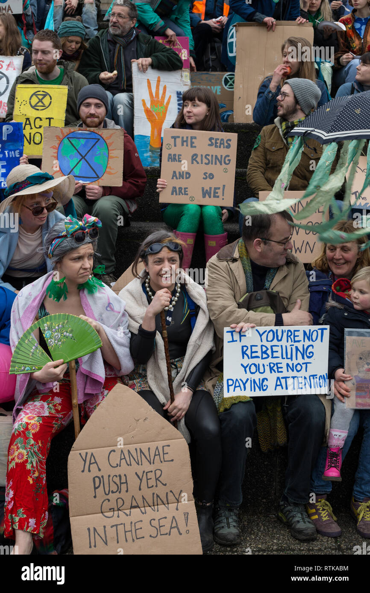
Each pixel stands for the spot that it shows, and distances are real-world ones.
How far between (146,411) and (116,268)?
207 cm

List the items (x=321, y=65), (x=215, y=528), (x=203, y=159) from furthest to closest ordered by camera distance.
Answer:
(x=321, y=65), (x=203, y=159), (x=215, y=528)

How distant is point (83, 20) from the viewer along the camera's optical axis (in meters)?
6.57

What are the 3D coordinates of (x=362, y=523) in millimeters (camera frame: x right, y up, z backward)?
(869, -1113, -3037)

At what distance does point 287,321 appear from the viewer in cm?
314

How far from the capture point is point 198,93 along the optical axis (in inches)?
175

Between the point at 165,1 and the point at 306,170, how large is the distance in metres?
2.84

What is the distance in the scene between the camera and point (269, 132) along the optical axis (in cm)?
460

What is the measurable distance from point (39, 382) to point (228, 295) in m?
1.04

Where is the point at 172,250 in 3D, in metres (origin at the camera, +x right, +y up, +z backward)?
(-0.06, 0.23, -3.13)

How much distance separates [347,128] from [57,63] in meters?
3.64

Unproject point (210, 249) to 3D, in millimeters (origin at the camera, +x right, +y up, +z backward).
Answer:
(176, 322, -4234)

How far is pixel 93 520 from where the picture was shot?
2.54 metres

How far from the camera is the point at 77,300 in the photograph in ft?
10.3

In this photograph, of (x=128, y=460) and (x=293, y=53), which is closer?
(x=128, y=460)

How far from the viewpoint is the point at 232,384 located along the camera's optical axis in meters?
3.04

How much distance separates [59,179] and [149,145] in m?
1.89

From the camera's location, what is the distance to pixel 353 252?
3.38 metres

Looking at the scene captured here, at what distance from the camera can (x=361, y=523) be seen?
3037 mm

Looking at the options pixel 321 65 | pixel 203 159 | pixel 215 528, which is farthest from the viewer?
pixel 321 65
